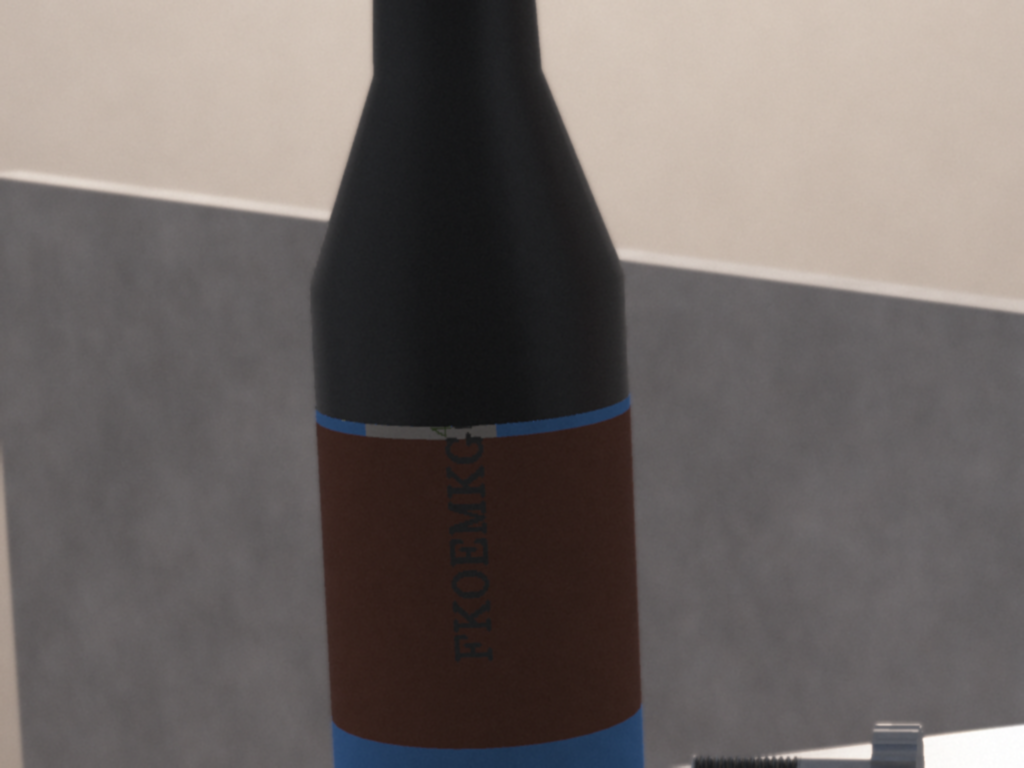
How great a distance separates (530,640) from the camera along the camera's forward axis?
65.2cm

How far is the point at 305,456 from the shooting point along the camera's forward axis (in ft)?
5.017

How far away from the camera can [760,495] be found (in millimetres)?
1274

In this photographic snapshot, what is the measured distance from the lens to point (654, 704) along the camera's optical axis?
1344mm

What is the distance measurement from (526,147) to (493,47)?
1.9 cm

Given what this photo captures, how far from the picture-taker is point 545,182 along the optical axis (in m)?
0.650

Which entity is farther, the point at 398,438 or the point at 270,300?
the point at 270,300

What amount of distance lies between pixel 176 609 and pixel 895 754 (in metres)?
0.909

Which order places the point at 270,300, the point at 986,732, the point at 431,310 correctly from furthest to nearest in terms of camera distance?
the point at 270,300
the point at 986,732
the point at 431,310

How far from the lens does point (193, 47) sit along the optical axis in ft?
11.496

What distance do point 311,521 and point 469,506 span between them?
0.890 m

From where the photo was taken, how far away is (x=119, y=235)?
163.9 cm

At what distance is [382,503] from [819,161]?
300.8 centimetres

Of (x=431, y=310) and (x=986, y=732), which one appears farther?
(x=986, y=732)

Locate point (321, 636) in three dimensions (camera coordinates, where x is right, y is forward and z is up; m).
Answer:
(-0.083, 1.538, -0.110)

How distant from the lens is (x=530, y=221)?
2.119 feet

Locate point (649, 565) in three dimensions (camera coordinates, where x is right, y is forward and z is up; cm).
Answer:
(5.2, 133.5, -6.8)

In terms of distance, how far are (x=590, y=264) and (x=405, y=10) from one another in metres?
0.058

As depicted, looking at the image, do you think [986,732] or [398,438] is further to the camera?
[986,732]

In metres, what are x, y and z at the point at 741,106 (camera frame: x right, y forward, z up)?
(0.234, 3.607, 0.283)

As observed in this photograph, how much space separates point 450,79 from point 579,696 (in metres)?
0.117

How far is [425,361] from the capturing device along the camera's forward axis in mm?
643

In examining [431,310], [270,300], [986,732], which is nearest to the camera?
[431,310]
